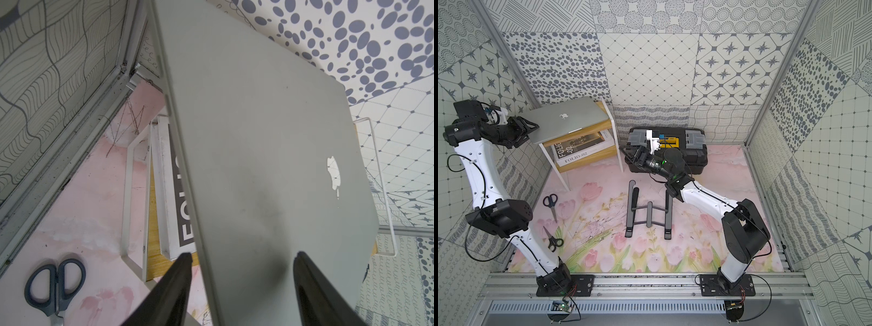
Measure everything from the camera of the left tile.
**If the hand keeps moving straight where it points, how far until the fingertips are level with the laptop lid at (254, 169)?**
2.1 centimeters more.

